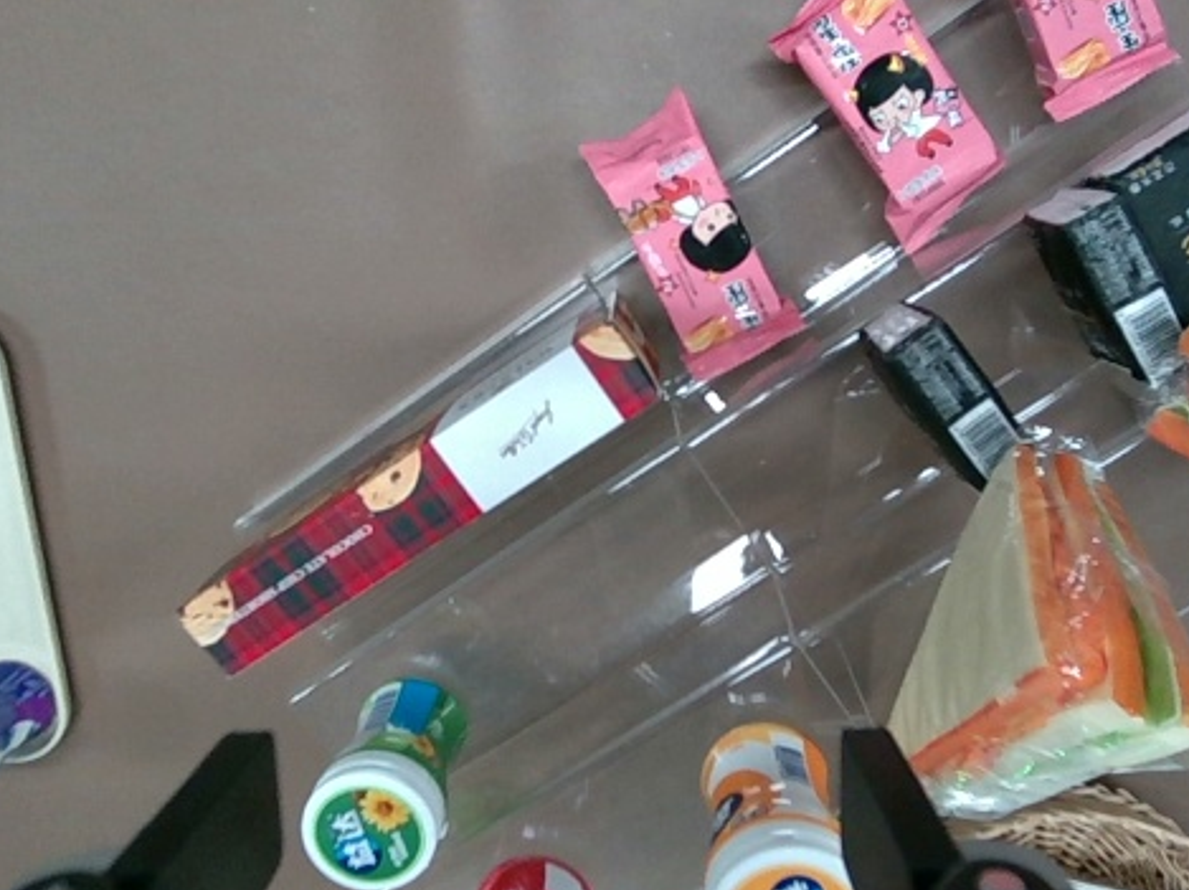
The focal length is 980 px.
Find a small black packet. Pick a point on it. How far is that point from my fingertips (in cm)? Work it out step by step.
Where the fingertips would meet: pixel (568, 740), depth ≈ 15.5 cm
Small black packet: pixel (919, 358), depth ≈ 37.0 cm
Ahead = object depth − fingertip depth = 37.0 − 15.5 = 21.5 cm
Right of the fingertips ≈ 11.9 cm
Down from the fingertips ≈ -7.1 cm
Straight-line distance = √(ahead² + right² + down²) = √(21.5² + 11.9² + (-7.1)²) = 25.6 cm
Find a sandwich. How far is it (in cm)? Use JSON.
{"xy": [1055, 675], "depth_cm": 28.6}
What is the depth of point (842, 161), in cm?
49.3
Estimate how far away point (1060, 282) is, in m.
0.392
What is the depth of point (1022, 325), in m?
0.496
